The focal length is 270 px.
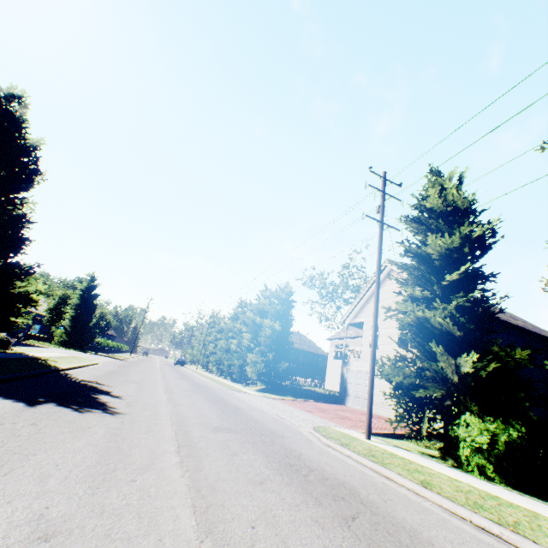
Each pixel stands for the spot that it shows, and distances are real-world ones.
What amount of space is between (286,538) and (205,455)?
2.48 meters

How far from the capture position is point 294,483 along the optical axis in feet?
14.3

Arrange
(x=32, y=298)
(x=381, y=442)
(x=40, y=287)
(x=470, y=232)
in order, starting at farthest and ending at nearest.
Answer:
1. (x=40, y=287)
2. (x=32, y=298)
3. (x=470, y=232)
4. (x=381, y=442)

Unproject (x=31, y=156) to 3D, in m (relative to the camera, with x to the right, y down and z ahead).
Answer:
(-13.45, -6.52, 15.18)

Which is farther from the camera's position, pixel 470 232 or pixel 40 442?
pixel 470 232

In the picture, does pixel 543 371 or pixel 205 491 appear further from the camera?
pixel 543 371

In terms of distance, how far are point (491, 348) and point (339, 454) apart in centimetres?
619

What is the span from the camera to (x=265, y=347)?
87.8 feet

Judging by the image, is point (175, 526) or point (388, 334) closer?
point (175, 526)

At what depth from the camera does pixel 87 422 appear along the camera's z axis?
5309 millimetres

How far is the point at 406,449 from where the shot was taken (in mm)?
9172

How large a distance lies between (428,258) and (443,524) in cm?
948

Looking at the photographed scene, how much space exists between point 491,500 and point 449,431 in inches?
132

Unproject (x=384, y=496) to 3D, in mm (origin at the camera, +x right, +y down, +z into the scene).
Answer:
(1868, 3773, 4652)

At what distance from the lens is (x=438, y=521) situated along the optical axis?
4082mm

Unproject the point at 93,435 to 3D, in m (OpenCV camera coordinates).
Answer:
(-3.07, 2.75, 4.66)

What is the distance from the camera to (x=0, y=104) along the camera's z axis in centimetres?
1547

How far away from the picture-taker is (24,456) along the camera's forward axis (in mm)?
3393

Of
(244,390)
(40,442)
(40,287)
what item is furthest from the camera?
(244,390)

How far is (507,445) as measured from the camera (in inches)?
284

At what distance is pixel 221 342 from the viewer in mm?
40750

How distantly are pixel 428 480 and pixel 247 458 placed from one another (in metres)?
3.92

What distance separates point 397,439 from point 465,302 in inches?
266
